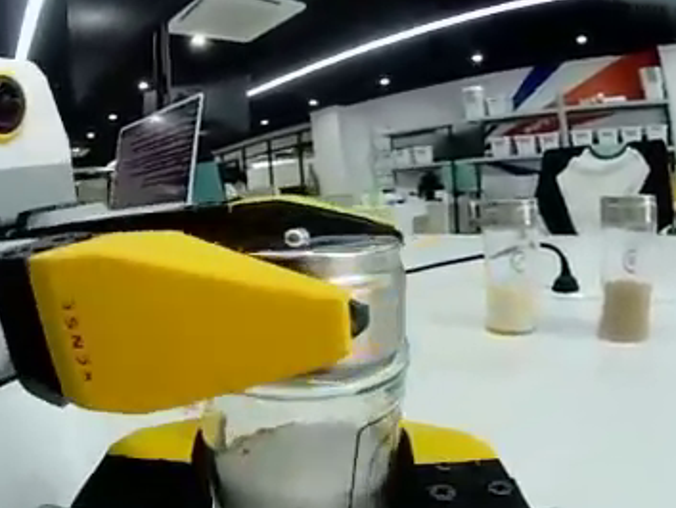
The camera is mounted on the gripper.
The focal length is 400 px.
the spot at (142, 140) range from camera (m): 0.82
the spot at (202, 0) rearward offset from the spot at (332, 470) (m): 2.46
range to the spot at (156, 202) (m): 0.75
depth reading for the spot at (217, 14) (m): 2.81
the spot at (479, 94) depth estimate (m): 4.89
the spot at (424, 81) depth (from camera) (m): 5.21
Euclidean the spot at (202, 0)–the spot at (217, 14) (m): 0.28
